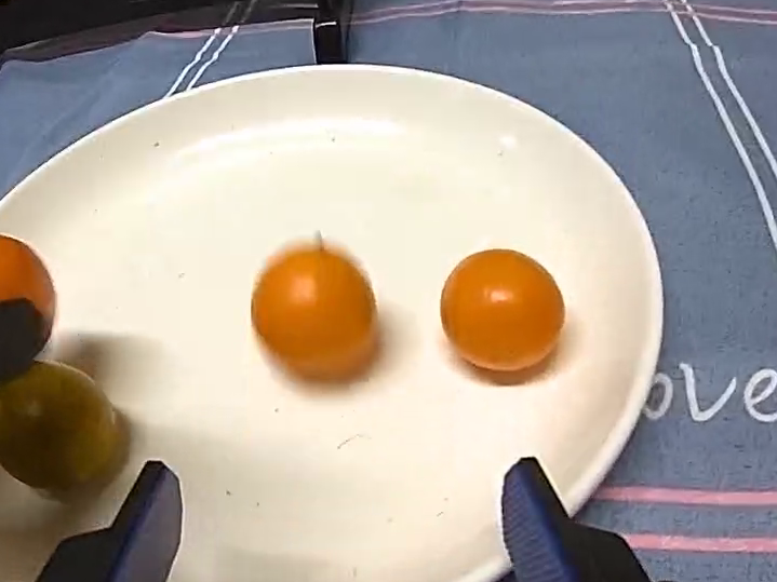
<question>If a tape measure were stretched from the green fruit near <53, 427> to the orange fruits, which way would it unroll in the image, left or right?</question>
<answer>right</answer>
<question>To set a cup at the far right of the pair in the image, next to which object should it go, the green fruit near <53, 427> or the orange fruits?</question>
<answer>the orange fruits</answer>
